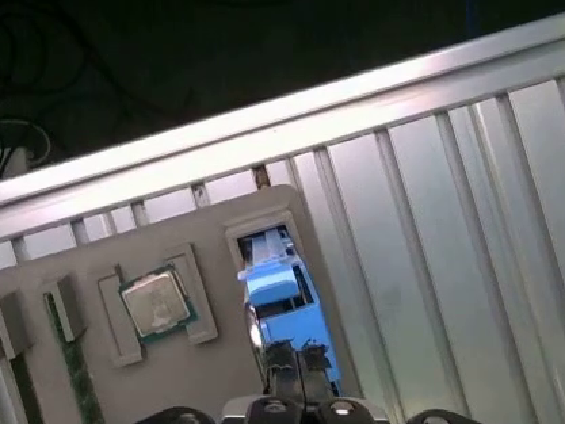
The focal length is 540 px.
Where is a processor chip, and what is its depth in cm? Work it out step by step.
Location: (155, 300)
Edges: (145, 277), (169, 330)
Apparent size = √((169 - 145)² + (330 - 277)²) = 58 px
True size ≈ 3.5 cm
Depth = focal length · true size / apparent size = 540 · 3.5 / 58 = 32.6 cm
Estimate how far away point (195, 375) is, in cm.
32.7
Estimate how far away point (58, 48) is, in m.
1.153
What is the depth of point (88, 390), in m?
0.321
